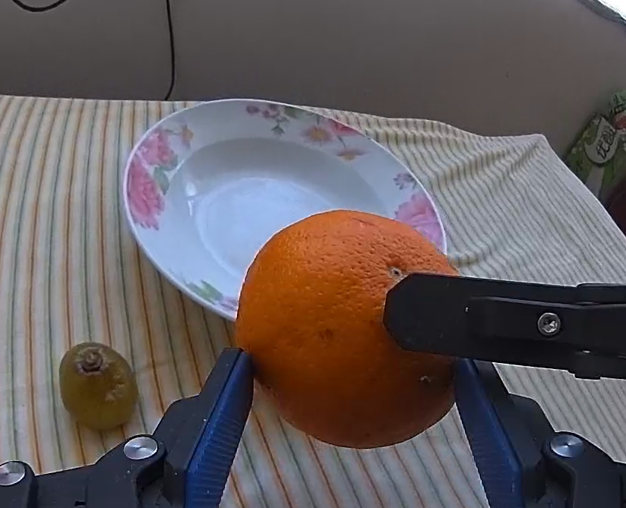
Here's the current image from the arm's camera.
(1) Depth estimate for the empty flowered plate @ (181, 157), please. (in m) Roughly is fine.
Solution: 0.25m
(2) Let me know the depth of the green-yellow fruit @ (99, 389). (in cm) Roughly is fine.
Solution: 15cm
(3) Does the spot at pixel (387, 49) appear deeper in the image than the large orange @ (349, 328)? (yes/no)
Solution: yes
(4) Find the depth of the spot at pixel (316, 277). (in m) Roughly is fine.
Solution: 0.12m
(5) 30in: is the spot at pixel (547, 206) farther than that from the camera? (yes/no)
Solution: no
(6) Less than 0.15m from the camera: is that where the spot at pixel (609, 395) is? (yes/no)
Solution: no
